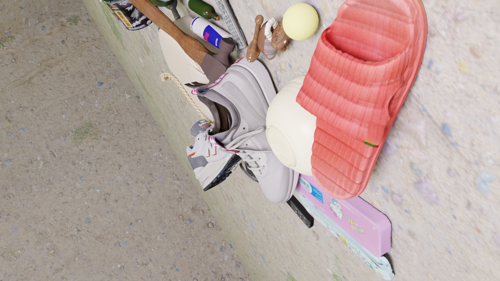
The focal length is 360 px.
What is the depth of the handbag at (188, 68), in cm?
77.7
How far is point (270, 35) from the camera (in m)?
0.462
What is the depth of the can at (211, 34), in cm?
65.3
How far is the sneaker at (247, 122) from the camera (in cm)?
59.5
